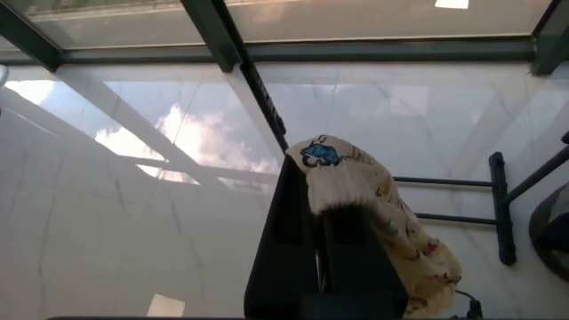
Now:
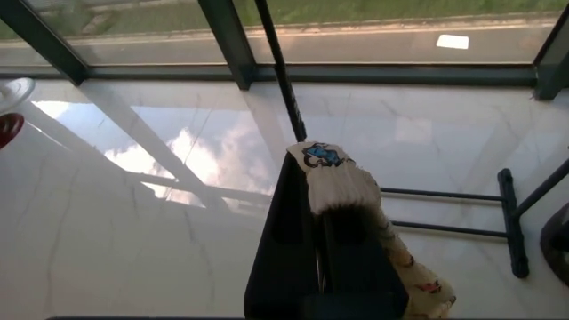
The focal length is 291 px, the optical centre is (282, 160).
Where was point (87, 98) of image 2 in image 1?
[65, 84]
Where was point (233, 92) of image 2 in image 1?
[215, 74]
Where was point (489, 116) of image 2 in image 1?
[483, 94]
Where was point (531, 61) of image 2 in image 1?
[530, 32]
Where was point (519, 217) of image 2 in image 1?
[509, 203]
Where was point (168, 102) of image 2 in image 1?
[149, 87]
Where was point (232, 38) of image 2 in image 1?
[208, 17]
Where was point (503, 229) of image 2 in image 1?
[492, 216]
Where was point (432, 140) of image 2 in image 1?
[423, 122]
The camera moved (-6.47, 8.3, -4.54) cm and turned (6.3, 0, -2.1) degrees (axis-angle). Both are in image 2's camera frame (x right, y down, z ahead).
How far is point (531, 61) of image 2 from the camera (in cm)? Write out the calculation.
Same point in image 1: (530, 32)
Lens distortion: small
Without the rotation = (530, 32) rotated by (-6.3, 0, 2.1) degrees = (524, 77)
Shift in y = 77 - 61 = 16 px
Pixels from centre = 77 - 160 = -83 px
Depth = (focal length * move down - pixels from centre * move ahead) / shift = (291 * 8.3 - (-83) * (-4.54)) / 16 = (2415.3 - 376.82) / 16 = 2038.48 / 16 = 127.4 cm
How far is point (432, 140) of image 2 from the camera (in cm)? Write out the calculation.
Same point in image 1: (423, 122)
Lens distortion: small
Without the rotation = (423, 122) rotated by (-6.3, 0, 2.1) degrees = (423, 159)
Shift in y = 159 - 140 = 19 px
Pixels from centre = 159 - 160 = -1 px
Depth = (focal length * move down - pixels from centre * move ahead) / shift = (291 * 8.3 - (-1) * (-4.54)) / 19 = (2415.3 - 4.54) / 19 = 2410.76 / 19 = 126.9 cm
